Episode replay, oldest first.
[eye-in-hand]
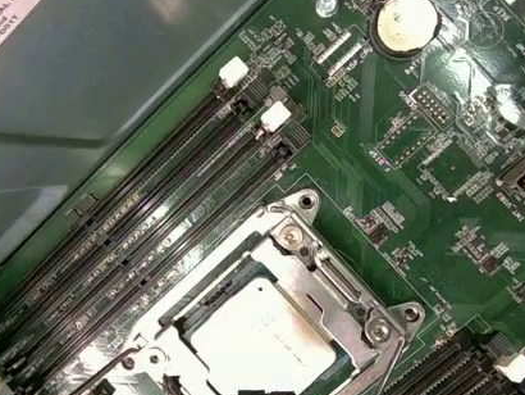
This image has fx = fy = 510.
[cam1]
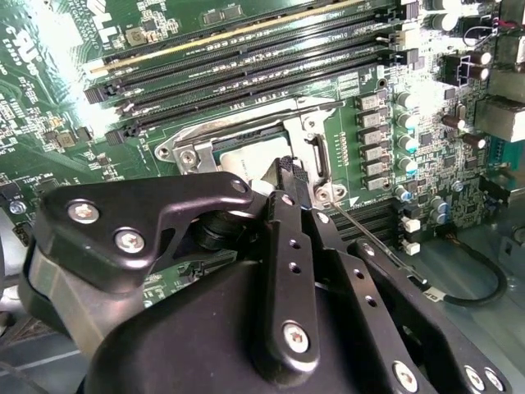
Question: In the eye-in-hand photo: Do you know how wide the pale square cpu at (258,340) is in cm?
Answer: 4.2 cm.

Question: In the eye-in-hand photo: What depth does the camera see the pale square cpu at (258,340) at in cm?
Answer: 18.4 cm.

